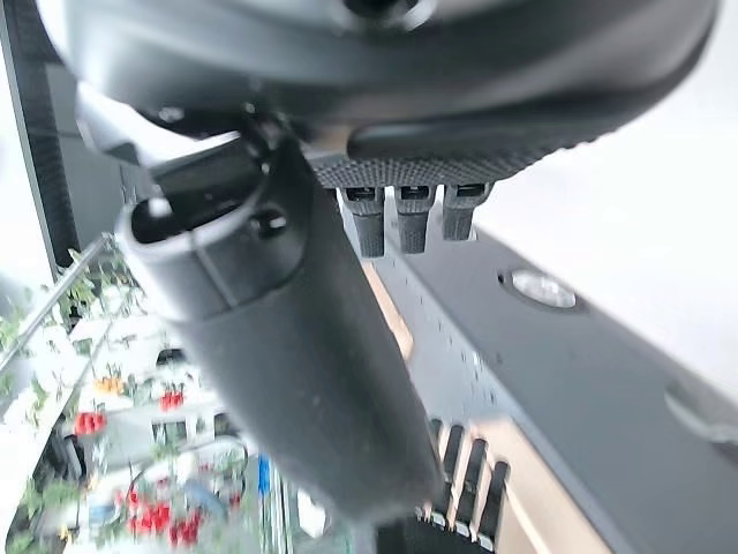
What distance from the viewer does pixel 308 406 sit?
69 mm

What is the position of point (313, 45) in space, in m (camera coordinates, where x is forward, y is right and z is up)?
(0.043, -0.007, 0.030)

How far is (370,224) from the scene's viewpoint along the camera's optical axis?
0.555 ft

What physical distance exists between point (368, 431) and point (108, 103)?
2.91 inches

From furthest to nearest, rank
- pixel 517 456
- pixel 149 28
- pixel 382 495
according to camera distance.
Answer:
pixel 517 456 → pixel 382 495 → pixel 149 28

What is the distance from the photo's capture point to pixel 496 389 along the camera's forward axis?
1.692 feet

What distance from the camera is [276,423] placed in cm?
7.0

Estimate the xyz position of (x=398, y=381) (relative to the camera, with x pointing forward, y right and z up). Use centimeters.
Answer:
(8.1, 0.7, -2.2)

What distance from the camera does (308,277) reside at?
0.060m

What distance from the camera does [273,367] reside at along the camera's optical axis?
0.211 ft

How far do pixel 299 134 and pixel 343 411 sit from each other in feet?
0.175

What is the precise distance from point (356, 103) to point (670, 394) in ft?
2.337

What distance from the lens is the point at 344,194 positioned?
0.127 meters

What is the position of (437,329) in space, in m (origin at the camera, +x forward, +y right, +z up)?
(0.661, 0.134, -0.078)

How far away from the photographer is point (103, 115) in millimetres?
50

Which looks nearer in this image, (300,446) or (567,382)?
(300,446)

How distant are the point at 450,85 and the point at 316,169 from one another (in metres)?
0.040

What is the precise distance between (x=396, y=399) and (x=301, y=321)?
3.2 centimetres

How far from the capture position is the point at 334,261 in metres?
0.065

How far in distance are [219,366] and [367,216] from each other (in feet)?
0.373

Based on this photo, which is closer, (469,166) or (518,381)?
(469,166)

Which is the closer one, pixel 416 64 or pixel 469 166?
pixel 416 64

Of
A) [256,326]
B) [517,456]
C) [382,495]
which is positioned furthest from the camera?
[517,456]
